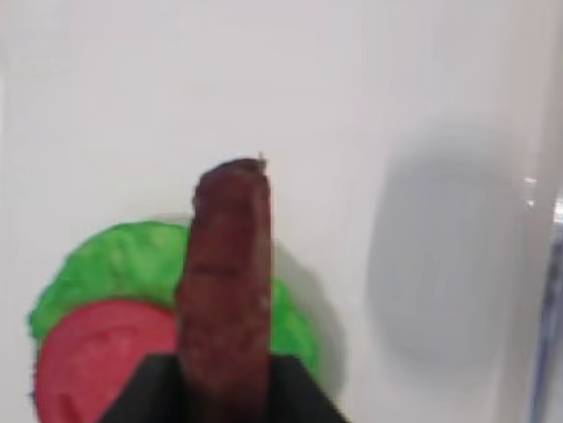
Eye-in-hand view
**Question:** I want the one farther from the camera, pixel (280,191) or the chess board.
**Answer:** no chess board visible

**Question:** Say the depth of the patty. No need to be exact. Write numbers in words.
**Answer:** one hundred eight millimetres

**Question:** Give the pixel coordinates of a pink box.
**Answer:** not found

